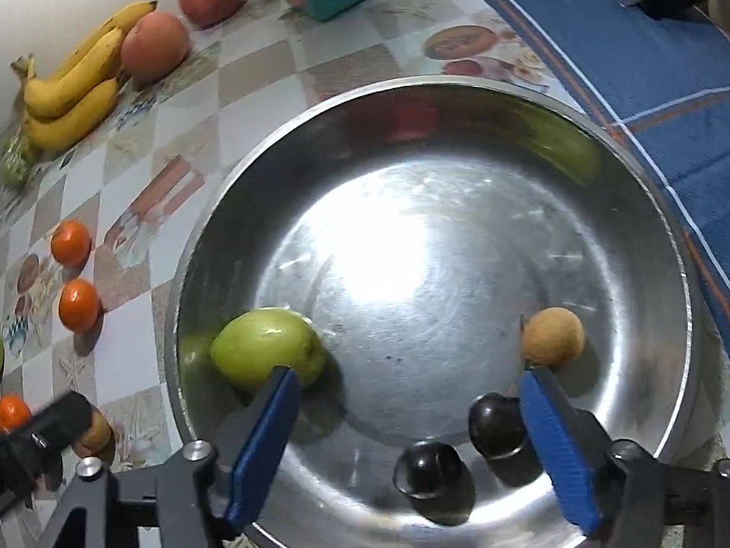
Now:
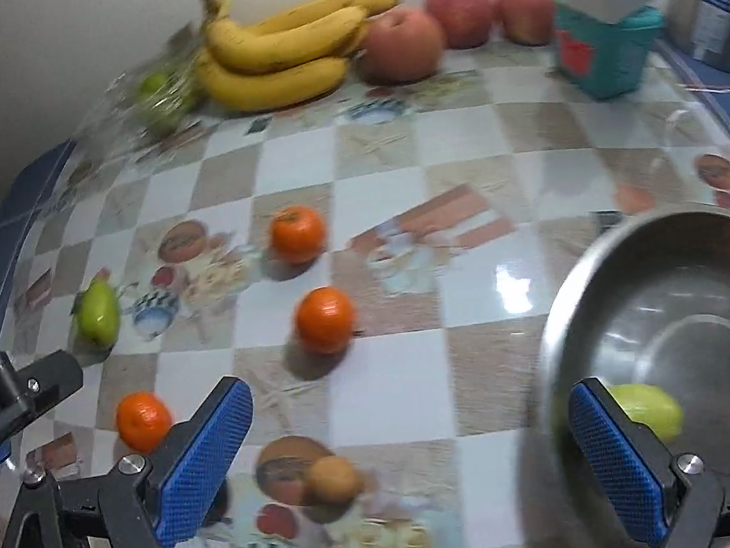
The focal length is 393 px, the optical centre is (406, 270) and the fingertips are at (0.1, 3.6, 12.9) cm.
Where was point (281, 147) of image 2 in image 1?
[76, 172]
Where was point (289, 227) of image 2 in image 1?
[57, 241]
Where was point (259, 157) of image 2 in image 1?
[64, 186]
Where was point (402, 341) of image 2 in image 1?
[127, 309]
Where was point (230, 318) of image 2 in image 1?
[50, 323]
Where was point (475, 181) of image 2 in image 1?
[185, 149]
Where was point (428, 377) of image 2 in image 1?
[142, 334]
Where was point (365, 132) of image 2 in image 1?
[124, 137]
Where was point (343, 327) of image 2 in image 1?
[89, 309]
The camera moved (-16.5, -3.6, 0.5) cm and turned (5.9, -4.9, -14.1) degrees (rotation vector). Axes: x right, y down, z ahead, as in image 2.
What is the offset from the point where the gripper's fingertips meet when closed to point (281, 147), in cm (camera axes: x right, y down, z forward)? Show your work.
Same point in image 1: (76, 172)
Lens distortion: too large to triangulate
Estimated depth ≈ 31.1 cm
Right of the camera ≈ -10.7 cm
Down from the camera ≈ -10.5 cm
Offset = (right, down, depth) − fingertips = (-10.7, -10.5, 31.1) − (0.1, 3.6, 12.9) = (-10.8, -14.1, 18.2) cm
If I closed now, would that point be between the fingertips? no
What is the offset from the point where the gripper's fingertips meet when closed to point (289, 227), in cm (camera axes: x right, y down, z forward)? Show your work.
Same point in image 1: (57, 241)
Lens distortion: too large to triangulate
Estimated depth ≈ 23.2 cm
Right of the camera ≈ -7.2 cm
Down from the camera ≈ -2.6 cm
Offset = (right, down, depth) − fingertips = (-7.2, -2.6, 23.2) − (0.1, 3.6, 12.9) = (-7.3, -6.2, 10.3) cm
If I closed now, would that point be between the fingertips? no
